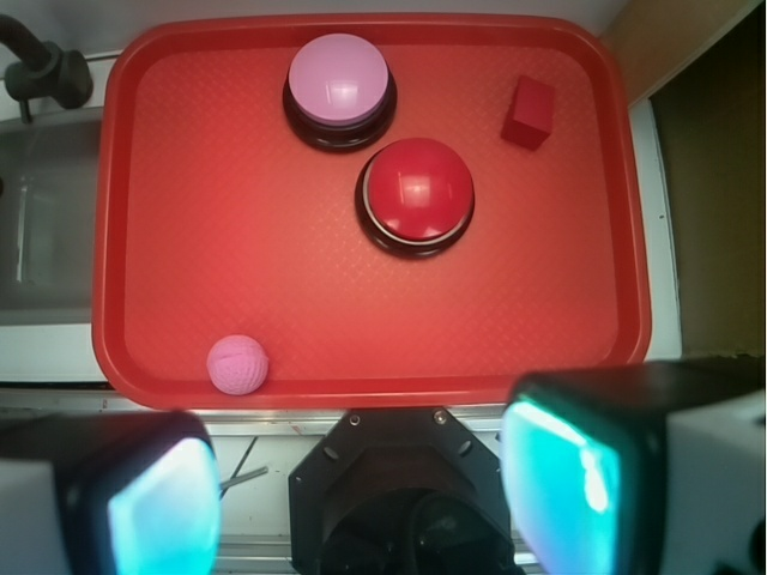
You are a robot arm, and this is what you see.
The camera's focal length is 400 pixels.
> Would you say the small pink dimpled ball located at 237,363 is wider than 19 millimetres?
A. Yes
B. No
A. Yes
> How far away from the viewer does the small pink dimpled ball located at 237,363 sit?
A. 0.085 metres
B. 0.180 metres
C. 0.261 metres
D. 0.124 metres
C. 0.261 metres
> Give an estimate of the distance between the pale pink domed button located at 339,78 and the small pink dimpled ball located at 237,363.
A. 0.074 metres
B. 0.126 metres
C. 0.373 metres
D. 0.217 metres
D. 0.217 metres
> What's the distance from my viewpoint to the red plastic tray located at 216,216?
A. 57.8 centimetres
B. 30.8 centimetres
B. 30.8 centimetres
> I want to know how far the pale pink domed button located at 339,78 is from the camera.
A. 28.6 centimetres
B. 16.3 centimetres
A. 28.6 centimetres
